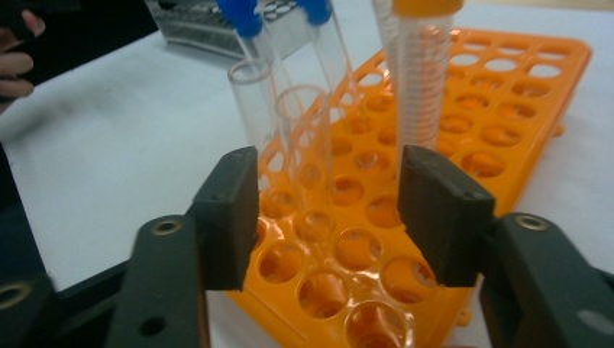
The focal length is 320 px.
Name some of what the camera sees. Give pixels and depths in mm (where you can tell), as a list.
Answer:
- clear uncapped tube (307,145)
- orange-capped ribbed tube (423,80): 109 mm

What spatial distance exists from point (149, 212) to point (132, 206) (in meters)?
0.021

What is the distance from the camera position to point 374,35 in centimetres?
37.2

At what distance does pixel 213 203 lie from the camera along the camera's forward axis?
7.2 centimetres

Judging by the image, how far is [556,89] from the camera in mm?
168

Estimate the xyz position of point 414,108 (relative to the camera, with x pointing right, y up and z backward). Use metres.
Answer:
(0.040, 0.025, -0.117)

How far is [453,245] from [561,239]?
0.021 meters

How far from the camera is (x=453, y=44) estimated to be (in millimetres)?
227

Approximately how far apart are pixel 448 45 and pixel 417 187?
0.164ft

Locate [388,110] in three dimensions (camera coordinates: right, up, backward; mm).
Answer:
(48, 37, -185)

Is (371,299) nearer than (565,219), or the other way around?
(371,299)

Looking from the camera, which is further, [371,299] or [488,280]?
[371,299]

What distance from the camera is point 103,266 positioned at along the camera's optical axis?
8.27 inches

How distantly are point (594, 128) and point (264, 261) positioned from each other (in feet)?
0.764

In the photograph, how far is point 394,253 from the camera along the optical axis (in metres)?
0.122

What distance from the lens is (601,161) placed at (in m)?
0.190

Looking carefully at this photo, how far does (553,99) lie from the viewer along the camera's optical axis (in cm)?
16.3
